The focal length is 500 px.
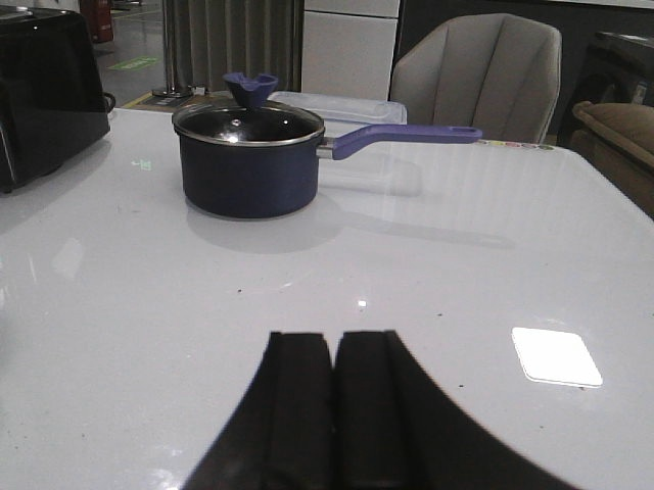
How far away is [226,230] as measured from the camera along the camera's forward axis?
1.765 ft

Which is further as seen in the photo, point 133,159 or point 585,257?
point 133,159

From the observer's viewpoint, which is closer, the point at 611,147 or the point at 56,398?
the point at 56,398

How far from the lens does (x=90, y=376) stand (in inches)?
13.49

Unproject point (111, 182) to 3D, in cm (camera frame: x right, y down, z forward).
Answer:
(-26.3, -6.3, 62.9)

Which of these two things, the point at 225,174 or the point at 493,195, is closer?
the point at 225,174

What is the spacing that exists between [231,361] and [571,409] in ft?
0.775

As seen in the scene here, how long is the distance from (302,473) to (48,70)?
0.652m

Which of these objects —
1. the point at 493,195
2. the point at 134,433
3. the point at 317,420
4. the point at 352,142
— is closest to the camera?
the point at 317,420

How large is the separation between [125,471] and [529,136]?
1389 millimetres

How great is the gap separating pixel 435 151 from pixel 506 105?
0.801m

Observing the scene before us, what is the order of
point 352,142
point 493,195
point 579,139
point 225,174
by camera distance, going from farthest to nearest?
1. point 579,139
2. point 493,195
3. point 352,142
4. point 225,174

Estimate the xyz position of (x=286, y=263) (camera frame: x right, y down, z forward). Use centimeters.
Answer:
(-3.6, 3.0, 48.5)

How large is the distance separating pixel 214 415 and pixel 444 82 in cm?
146.5

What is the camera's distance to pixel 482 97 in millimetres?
1562

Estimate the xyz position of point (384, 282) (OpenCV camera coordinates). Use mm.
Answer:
(57, 46, 467)

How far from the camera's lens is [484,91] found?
1.556m

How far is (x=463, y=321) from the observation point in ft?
1.387

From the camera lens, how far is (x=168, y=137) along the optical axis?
79.2 cm

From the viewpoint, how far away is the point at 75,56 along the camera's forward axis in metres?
0.644

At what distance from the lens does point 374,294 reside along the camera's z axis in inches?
17.64

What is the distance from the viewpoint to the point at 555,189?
0.712 m

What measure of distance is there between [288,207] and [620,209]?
0.435 meters
